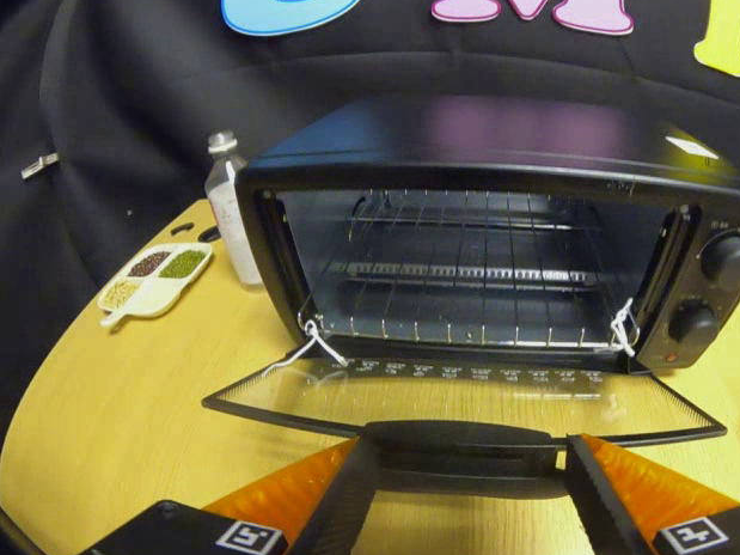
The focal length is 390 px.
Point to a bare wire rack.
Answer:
(471, 319)

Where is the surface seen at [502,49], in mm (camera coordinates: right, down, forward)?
(191, -443, 525)

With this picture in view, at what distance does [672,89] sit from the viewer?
47.9cm

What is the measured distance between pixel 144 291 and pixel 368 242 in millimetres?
304

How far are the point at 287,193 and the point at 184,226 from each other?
0.45m

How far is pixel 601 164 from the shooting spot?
0.544ft

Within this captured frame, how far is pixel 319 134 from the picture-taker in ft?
0.82

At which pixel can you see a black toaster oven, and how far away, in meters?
(519,164), 0.170 meters

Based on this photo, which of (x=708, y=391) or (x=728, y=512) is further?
(x=708, y=391)

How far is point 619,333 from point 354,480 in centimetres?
22.0

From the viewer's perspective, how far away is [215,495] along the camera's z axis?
231 mm

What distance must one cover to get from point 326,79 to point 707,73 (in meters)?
0.72

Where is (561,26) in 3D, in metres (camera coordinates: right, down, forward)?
(0.280, -0.494, 0.470)

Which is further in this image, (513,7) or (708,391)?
(513,7)

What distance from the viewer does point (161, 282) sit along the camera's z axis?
0.45 m

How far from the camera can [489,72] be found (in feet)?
1.83

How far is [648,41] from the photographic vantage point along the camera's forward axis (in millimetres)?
435

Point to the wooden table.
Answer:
(101, 427)

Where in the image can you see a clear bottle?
[228, 206]

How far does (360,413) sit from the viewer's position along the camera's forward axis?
267mm

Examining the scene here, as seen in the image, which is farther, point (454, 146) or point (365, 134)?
point (365, 134)
